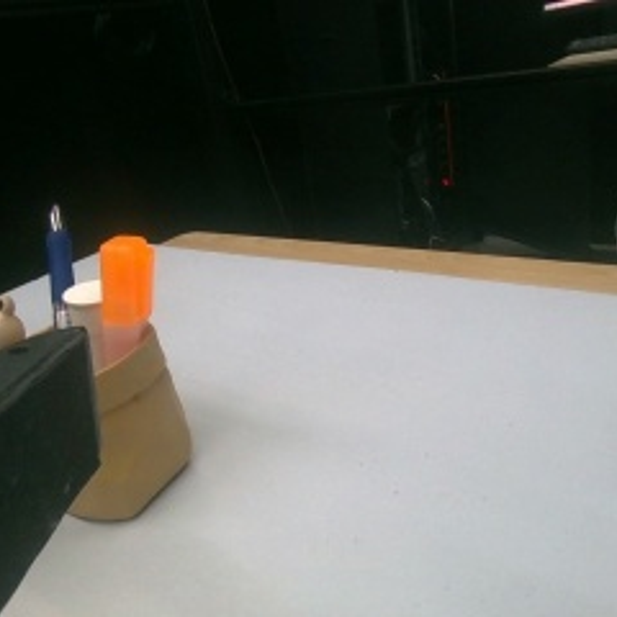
The true width of the highlighter near column 124, row 250 is 2.0 cm.
The actual length of the highlighter near column 124, row 250 is close to 5.1 cm.
The highlighter near column 124, row 250 lies at a distance from the blue pen near column 60, row 248 of about 7.3 cm.
When the highlighter near column 124, row 250 and the blue pen are compared by distance to the camera, the closer is the highlighter.
